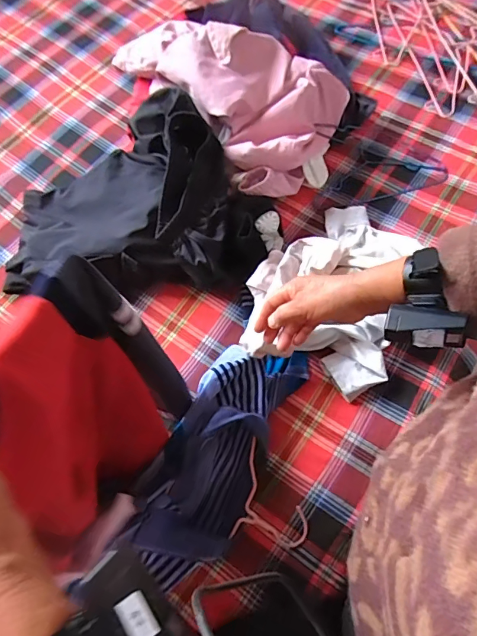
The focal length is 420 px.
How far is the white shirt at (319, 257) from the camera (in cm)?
71.8
